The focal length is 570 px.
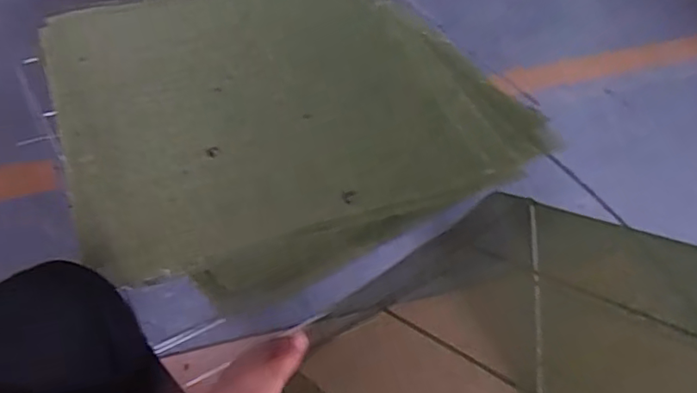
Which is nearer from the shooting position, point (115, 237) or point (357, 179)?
point (115, 237)

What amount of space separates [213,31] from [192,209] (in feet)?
1.079

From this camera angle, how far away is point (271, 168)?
24.09 inches

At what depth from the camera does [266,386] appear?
0.480 m

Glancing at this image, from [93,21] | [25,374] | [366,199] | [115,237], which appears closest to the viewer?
[25,374]

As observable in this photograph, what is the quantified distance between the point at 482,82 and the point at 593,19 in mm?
1426

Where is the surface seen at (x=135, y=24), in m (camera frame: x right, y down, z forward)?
(-0.293, -0.237, 0.748)

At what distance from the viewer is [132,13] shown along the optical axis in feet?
2.491

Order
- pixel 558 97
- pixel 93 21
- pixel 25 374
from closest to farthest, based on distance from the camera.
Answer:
pixel 25 374 < pixel 93 21 < pixel 558 97

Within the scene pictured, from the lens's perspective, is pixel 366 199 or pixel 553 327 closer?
pixel 366 199

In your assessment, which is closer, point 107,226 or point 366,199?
point 107,226

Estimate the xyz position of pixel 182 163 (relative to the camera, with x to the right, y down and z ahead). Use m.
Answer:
(-0.181, -0.036, 0.596)

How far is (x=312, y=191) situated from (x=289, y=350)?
0.168 meters

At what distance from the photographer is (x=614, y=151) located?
135.4 centimetres

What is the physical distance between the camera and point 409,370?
0.905 metres

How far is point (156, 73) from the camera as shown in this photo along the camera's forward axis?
27.60 inches

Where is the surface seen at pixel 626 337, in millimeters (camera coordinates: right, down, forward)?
(340, 174, 744)

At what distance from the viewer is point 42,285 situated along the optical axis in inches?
17.28

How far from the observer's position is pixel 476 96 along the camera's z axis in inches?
28.80

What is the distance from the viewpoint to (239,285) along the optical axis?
52.4cm

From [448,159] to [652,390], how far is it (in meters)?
0.385

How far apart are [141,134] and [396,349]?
52.7 centimetres

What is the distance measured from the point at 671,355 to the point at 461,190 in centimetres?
32.5
